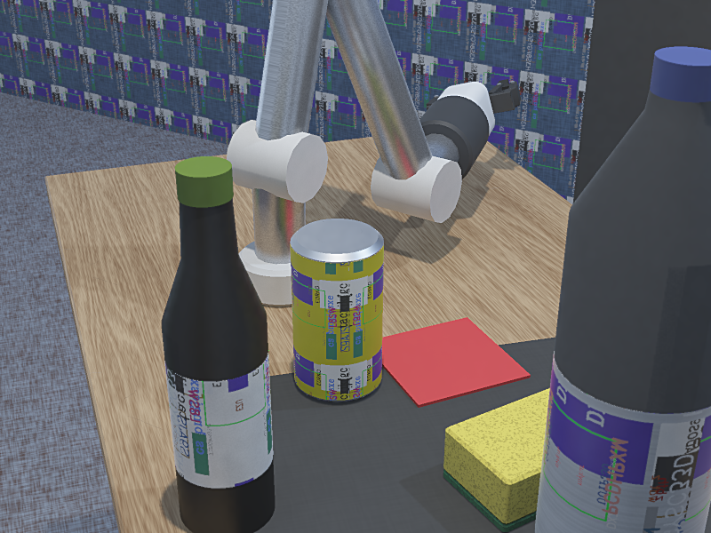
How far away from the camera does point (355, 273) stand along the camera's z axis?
2.281 feet

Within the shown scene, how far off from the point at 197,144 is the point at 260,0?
0.638 metres

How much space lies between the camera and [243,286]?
22.09 inches

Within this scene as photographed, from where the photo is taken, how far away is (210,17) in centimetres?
370.4

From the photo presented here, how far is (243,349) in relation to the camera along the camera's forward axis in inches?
22.17

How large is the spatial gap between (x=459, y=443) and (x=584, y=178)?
811mm

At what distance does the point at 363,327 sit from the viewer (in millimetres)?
719

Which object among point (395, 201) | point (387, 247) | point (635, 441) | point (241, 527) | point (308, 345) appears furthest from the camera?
point (387, 247)

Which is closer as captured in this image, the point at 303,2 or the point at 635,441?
the point at 635,441

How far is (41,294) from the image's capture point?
284.3 cm

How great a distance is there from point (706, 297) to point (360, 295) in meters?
0.301

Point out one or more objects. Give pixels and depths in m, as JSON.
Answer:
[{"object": "can", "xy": [337, 308], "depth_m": 0.705}]

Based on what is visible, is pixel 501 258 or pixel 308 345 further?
pixel 501 258

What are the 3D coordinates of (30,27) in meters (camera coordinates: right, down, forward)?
(-1.344, -0.991, 4.213)

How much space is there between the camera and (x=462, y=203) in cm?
107.3

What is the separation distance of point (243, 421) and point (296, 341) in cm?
16.1

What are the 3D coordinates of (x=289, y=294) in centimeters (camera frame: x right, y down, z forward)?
(-5.7, 2.4, 86.9)

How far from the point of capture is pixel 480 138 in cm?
100.4
